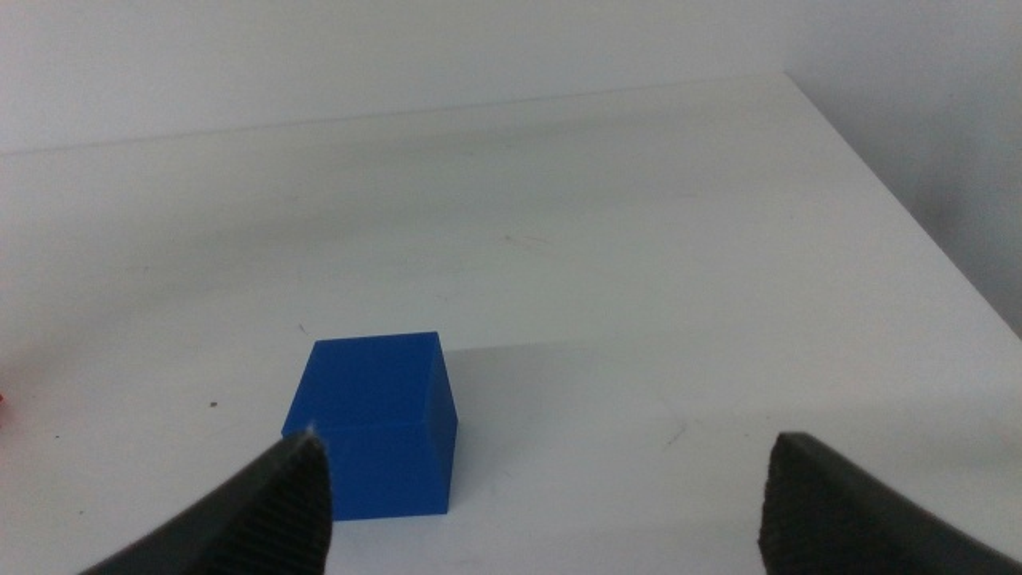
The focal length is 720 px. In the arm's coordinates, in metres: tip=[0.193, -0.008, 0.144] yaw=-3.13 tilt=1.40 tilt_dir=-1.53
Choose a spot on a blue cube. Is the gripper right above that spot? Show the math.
Blue cube: pixel (374, 425)
Going straight down, the gripper lands: below the image
Offset right in the image ≈ -0.063 m
Offset up in the image ≈ 0.104 m
Image right, in the arm's axes = (cos(yaw), sin(yaw)) = (cos(-3.13), sin(-3.13)) = (-1.000, -0.012)
Image up, in the arm's axes = (-sin(yaw), cos(yaw)) = (0.012, -1.000)
Move = offset right × image right + offset up × image up = -0.063 × (-1.000, -0.012) + 0.104 × (0.012, -1.000) = (0.064, -0.103) m
Target = tip + move = (0.193, -0.008) + (0.064, -0.103) = (0.257, -0.111) m
Distance to move = √(0.064² + (-0.103)²) = 0.121 m
Lined up (within 0.02 m)? 0.121 ≥ 0.02, so no
